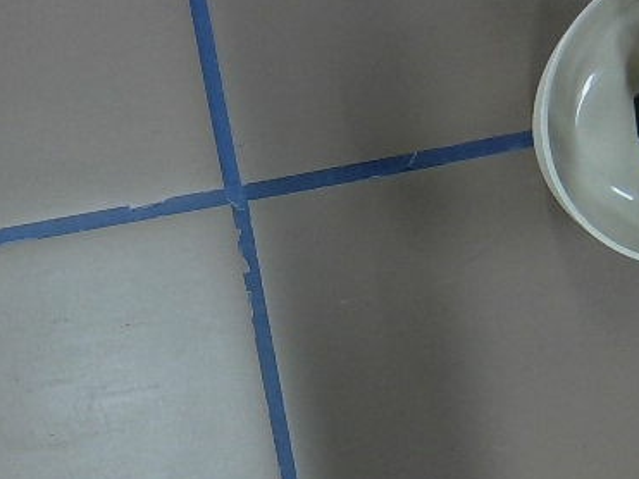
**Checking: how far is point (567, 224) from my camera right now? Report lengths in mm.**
482

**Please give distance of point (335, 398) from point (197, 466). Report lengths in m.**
0.09

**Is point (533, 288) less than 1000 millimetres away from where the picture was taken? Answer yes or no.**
yes

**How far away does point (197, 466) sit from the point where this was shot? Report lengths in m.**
0.48

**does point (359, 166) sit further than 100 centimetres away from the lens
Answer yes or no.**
no

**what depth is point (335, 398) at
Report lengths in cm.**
48

